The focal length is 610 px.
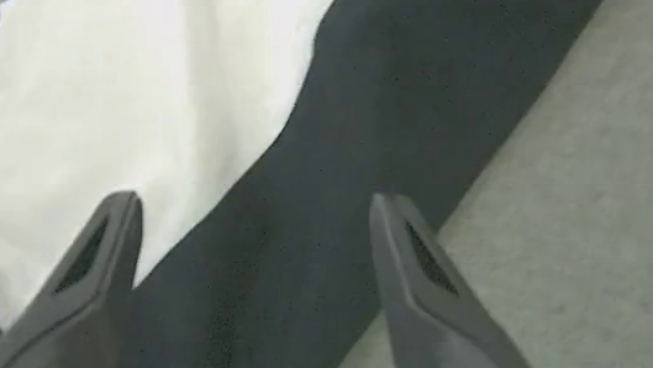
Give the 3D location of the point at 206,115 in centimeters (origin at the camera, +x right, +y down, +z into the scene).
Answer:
(-3.8, -2.1, 18.5)

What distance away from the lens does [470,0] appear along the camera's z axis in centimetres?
18.4

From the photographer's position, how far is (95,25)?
0.192 meters

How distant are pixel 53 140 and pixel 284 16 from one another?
8.6cm

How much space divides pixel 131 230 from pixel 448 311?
5.0cm

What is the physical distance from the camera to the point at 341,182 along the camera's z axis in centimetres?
18.0

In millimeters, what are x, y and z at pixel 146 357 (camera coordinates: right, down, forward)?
(-54, 51, 180)

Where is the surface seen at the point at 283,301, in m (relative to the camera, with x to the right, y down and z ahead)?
(-0.013, 0.034, 0.180)

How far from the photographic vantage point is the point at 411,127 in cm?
18.1

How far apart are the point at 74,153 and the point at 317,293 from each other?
90mm

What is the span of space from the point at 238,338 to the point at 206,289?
18 millimetres

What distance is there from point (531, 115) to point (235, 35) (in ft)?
0.300

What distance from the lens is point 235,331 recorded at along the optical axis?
18.2cm

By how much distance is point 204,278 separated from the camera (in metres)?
0.177

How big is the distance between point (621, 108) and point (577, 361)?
7.1 centimetres

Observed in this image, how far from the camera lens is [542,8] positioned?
18.2 centimetres

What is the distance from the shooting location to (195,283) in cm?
17.7

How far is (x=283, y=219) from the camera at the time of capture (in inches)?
7.12
